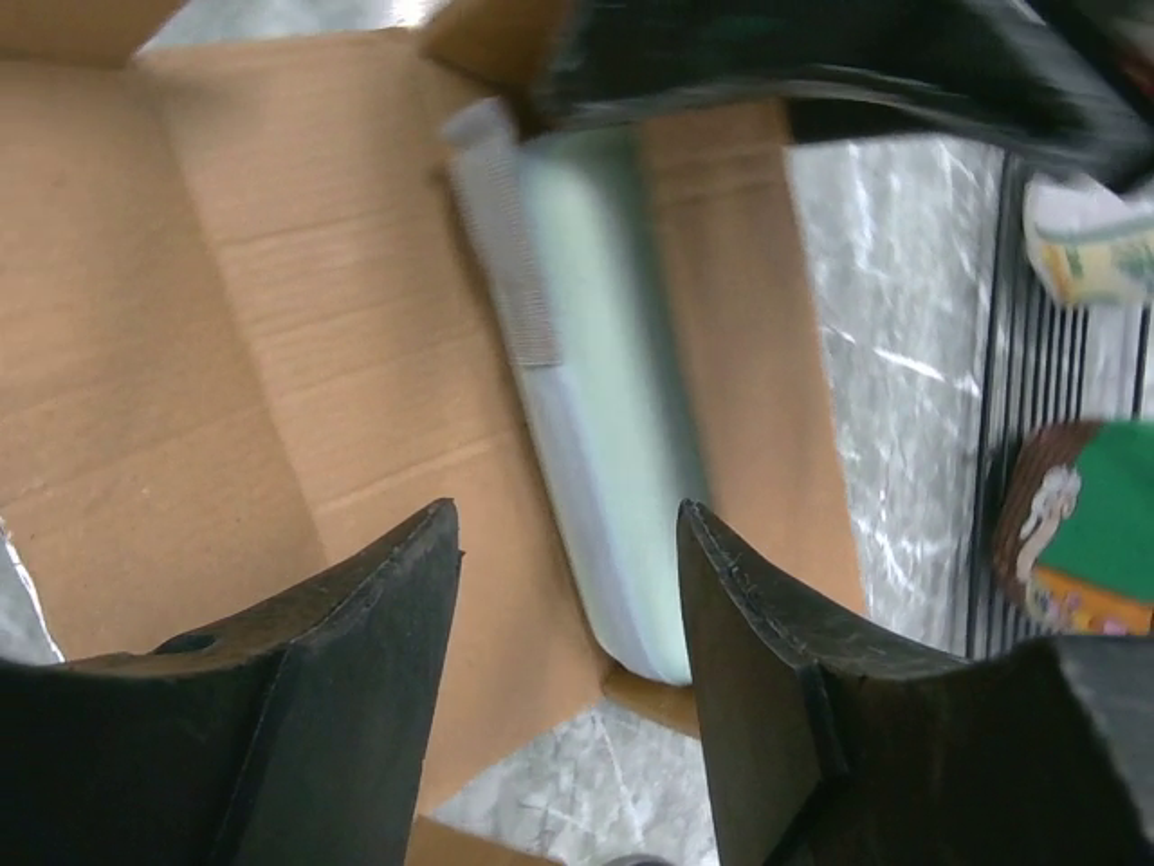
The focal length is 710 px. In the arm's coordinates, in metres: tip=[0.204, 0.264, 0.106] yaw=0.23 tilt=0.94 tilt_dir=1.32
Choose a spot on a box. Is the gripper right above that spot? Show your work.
Box: pixel (255, 368)
Where the gripper would land: (426, 469)
Gap right in the image ≈ -0.049 m
Gap up in the image ≈ 0.032 m
Image right, in the arm's axes = (cos(yaw), sin(yaw)) = (cos(0.23), sin(0.23)) = (0.974, 0.228)
Image up, in the arm's axes = (-sin(yaw), cos(yaw)) = (-0.228, 0.974)
Move = gap right × image right + gap up × image up = -0.049 × (0.974, 0.228) + 0.032 × (-0.228, 0.974) = (-0.055, 0.020) m
New position = tip + move = (0.204, 0.264) + (-0.055, 0.020) = (0.149, 0.284) m
Length of the move = √((-0.055)² + 0.020²) = 0.059 m
Lined up (within 0.02 m)? 0.059 ≥ 0.02, so no
